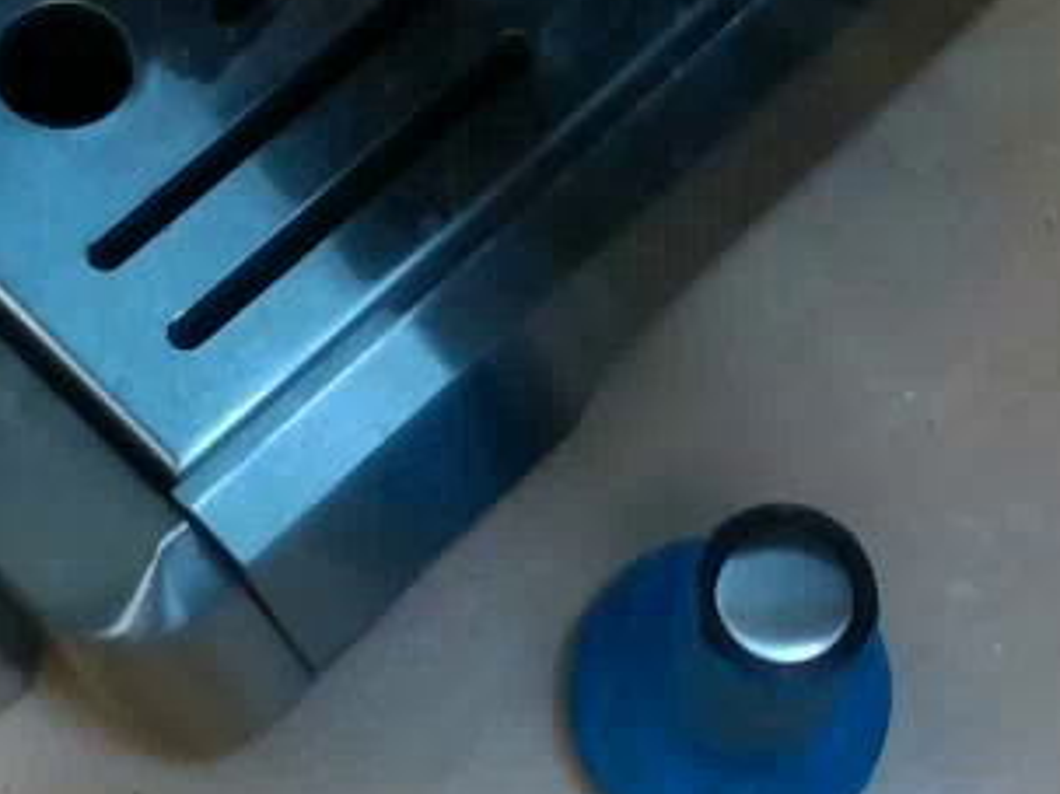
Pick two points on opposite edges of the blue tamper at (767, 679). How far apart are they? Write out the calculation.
Actual size ~ 5.0 cm
Endpoints: (565, 714), (886, 660)
Size in the image = sqrt((886 - 565)**2 + (714 - 660)**2) = 326 px
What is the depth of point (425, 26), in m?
0.30
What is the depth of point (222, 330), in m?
0.29
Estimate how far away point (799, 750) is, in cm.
31.2
